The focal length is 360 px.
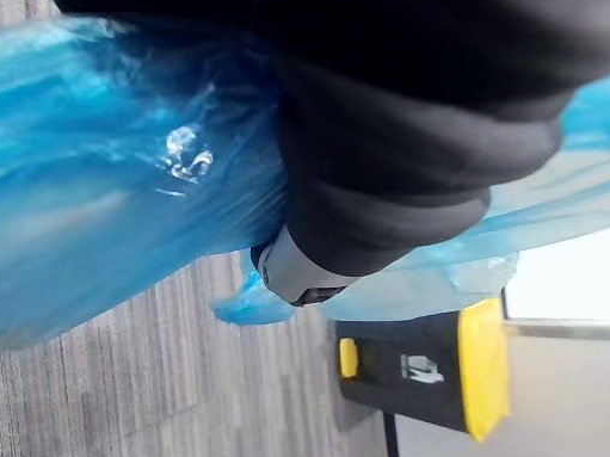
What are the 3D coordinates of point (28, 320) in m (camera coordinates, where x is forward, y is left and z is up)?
(0.084, 0.065, -0.022)

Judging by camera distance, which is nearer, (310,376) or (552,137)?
(552,137)

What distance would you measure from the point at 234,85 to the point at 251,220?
1.73 inches

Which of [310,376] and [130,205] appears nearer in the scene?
[130,205]

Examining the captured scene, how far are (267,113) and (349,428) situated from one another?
1.275 meters

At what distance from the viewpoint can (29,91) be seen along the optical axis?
0.199 feet

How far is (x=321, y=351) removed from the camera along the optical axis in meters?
1.062

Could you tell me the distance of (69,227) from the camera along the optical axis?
0.251 ft

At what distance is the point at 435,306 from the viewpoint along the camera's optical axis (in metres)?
0.147

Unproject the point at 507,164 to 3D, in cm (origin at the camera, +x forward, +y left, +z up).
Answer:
(6.3, -3.4, 1.1)

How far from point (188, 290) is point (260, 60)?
0.718m

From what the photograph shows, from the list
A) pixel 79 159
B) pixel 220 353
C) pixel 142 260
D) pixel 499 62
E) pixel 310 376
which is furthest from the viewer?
pixel 310 376

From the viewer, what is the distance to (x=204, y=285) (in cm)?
76.7

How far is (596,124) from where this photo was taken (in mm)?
80

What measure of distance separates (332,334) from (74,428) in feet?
2.338

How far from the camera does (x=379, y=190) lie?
7.1 centimetres

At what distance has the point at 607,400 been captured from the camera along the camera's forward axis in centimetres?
105.8

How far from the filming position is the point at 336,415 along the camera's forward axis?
1.099m

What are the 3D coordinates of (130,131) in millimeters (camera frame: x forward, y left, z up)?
(70, 34, 19)

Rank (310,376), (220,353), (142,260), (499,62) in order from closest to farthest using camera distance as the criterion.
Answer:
1. (499,62)
2. (142,260)
3. (220,353)
4. (310,376)

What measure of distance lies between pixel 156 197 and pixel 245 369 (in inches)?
33.02

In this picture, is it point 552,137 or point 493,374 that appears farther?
point 493,374

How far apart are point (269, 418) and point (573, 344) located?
922mm
